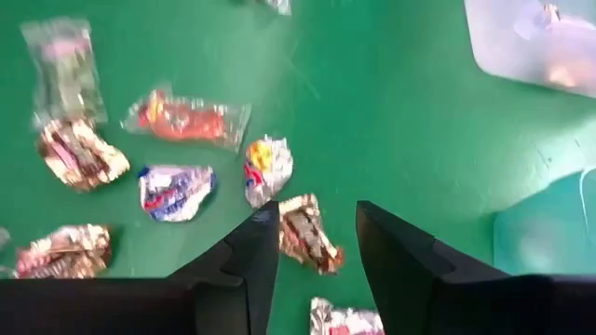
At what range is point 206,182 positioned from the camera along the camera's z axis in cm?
17.9

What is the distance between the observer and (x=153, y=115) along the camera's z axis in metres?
0.19

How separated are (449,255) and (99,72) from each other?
22.4cm

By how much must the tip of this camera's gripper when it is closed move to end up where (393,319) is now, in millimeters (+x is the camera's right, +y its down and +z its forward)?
(15, 22, -30)

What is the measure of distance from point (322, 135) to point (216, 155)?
0.243ft

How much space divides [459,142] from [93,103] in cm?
26.0

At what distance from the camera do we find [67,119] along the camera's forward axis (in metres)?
0.17

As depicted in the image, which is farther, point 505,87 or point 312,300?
point 505,87

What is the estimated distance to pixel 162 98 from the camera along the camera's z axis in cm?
19.8

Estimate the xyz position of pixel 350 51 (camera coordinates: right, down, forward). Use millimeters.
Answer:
(44, -95, 249)

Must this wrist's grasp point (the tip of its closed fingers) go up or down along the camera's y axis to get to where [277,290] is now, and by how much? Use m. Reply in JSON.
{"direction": "down", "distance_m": 0.052}

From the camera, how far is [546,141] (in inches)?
10.13

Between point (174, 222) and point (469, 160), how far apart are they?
0.22 m

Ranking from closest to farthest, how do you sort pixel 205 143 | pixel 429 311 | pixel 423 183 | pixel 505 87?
pixel 429 311
pixel 205 143
pixel 423 183
pixel 505 87

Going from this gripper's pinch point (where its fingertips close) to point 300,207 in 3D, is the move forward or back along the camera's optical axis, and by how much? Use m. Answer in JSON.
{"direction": "forward", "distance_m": 0.077}

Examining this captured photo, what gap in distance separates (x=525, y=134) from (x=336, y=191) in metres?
0.18

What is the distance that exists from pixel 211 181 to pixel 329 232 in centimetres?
7.9

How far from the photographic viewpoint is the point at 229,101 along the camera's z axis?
20.9 cm

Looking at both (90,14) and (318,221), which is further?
(90,14)

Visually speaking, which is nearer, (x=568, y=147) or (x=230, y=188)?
(x=230, y=188)

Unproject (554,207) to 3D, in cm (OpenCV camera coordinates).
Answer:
(14.3, 2.2, 16.7)

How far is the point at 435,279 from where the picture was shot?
0.198 ft

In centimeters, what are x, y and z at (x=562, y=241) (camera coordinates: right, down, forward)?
(14.8, 4.1, 16.7)

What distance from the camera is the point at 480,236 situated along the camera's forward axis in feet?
0.69

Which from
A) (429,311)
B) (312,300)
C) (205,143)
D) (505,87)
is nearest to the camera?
(429,311)

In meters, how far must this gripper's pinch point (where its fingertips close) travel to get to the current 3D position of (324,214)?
0.09

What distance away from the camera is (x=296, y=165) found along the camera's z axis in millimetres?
203
